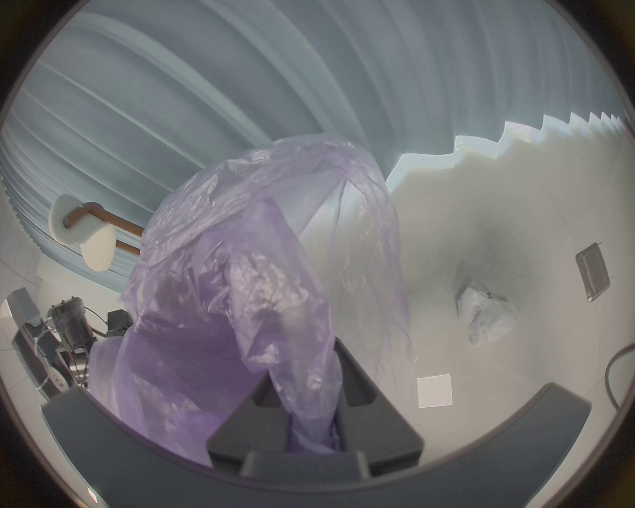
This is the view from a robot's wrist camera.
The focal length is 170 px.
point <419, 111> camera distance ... 32.2 cm
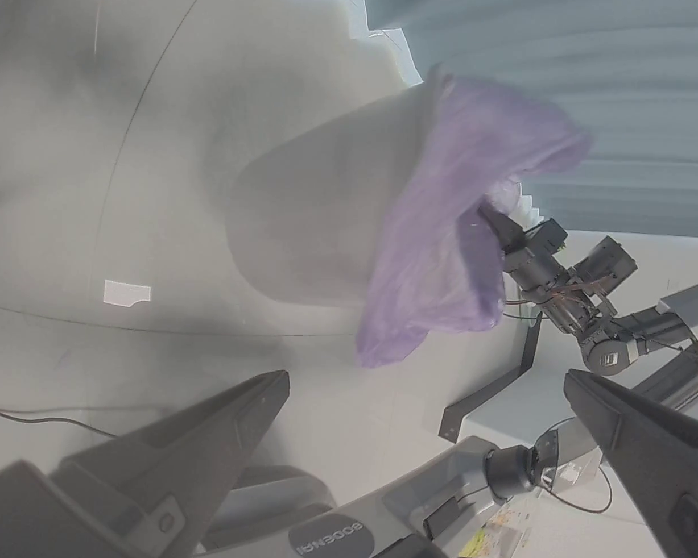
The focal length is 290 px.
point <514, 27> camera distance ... 43.8 cm
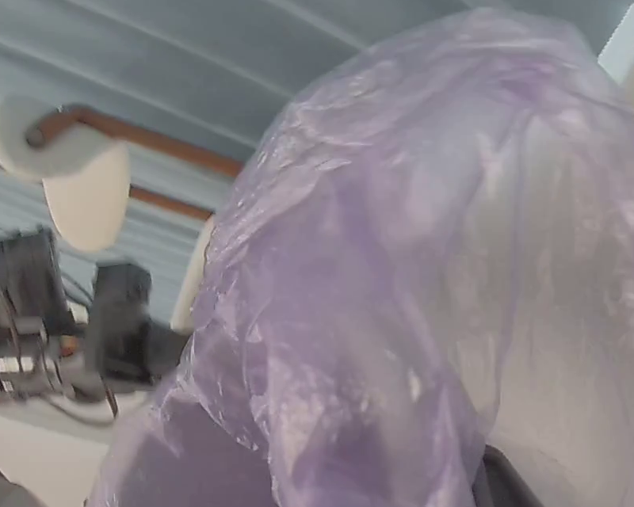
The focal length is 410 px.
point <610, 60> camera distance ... 48.8 cm
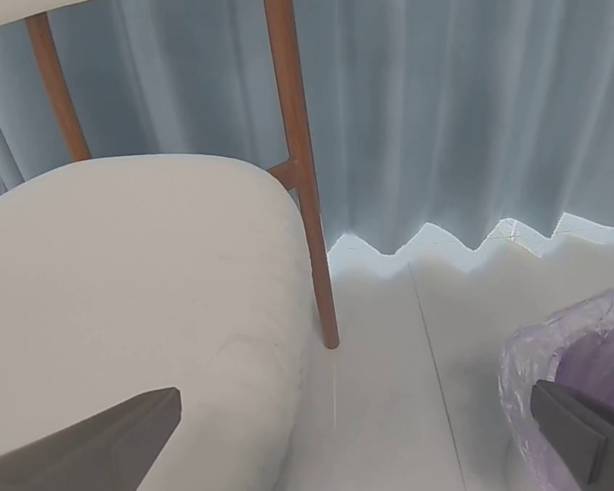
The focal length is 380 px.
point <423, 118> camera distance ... 65.6 cm
